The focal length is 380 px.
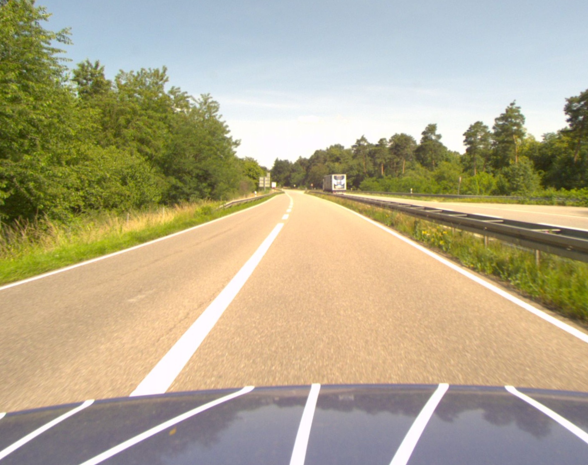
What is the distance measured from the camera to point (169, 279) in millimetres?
7678

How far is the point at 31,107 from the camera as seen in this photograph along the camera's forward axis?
1184 cm

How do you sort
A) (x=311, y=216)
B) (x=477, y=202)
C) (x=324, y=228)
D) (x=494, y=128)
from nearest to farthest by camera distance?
(x=324, y=228) → (x=311, y=216) → (x=477, y=202) → (x=494, y=128)

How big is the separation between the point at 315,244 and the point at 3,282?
25.5ft

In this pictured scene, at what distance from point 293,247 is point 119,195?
84.2ft

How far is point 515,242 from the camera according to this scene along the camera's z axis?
7736mm

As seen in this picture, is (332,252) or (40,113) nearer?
(332,252)

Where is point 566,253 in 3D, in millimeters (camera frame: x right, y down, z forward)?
(4627, 343, 6186)

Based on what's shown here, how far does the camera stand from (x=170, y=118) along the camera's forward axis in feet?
140

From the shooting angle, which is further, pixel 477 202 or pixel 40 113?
pixel 477 202

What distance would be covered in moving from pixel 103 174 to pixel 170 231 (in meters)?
14.0

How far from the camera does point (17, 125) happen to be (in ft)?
38.6

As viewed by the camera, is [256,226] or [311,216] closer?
[256,226]

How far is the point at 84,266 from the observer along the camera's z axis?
930cm

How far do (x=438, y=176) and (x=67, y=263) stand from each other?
236 ft

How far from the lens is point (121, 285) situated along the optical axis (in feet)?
24.0

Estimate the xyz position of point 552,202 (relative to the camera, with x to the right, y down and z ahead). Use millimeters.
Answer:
(23503, -2740, 32774)

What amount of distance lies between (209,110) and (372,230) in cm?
3612

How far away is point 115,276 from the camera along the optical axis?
8097mm

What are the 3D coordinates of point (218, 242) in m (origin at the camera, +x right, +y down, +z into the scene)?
(-2.41, 0.29, 12.47)

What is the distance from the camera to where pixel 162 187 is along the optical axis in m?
39.4

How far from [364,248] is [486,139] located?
255ft

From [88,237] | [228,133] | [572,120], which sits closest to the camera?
[88,237]
